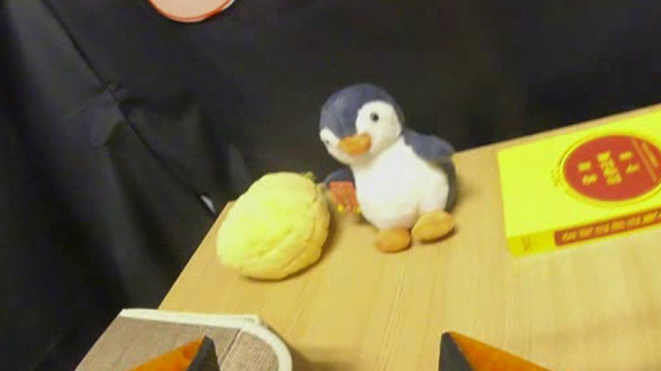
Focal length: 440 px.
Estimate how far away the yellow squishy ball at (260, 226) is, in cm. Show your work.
Real size ≈ 14.8 cm
Endpoints: (220, 226), (330, 226)
Size in the image = 330 − 220 = 110 px
Depth = focal length × real size ÷ size in the image = 440 × 14.8 ÷ 110 = 59.2 cm
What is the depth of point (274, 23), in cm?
75.6
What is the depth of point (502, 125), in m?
0.714
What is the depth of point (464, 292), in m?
0.444
